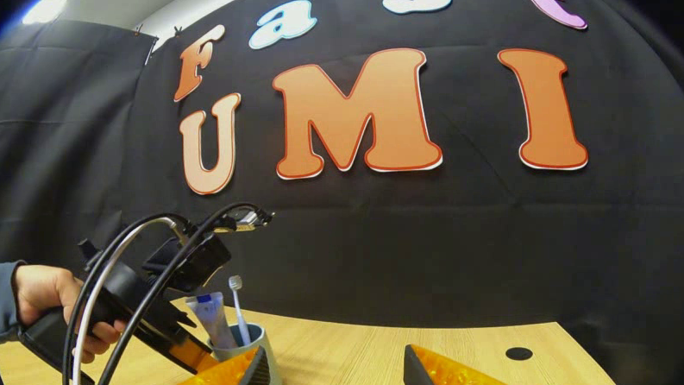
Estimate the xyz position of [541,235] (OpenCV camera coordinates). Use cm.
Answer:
(38.1, 7.5, 42.1)

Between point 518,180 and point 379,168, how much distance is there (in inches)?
10.63

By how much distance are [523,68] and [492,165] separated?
0.837ft

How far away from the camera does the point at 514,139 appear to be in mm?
433

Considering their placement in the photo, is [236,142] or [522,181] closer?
[522,181]

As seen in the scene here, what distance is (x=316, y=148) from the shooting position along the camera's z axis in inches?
23.08

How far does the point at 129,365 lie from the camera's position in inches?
13.35

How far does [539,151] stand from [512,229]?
0.18m

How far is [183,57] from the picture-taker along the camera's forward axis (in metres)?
0.81

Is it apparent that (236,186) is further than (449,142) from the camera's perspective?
Yes

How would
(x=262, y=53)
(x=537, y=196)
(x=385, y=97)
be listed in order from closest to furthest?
(x=537, y=196)
(x=385, y=97)
(x=262, y=53)

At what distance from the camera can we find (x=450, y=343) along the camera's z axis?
44.2 cm

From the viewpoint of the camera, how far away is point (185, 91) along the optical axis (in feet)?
2.56

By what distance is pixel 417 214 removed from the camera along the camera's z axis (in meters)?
0.52

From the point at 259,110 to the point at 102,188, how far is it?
0.73 meters

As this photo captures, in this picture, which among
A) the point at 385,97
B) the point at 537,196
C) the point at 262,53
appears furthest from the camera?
the point at 262,53

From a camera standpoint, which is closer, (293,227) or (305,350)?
(305,350)

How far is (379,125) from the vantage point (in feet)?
1.73

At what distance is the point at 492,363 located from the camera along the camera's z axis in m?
0.34

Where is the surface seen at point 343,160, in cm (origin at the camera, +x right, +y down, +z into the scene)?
(0.4, -7.4, 56.2)

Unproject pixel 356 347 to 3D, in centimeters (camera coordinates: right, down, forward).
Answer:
(3.3, 35.4, 47.8)

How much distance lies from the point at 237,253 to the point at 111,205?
62.1cm

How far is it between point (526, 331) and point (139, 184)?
125.6 cm
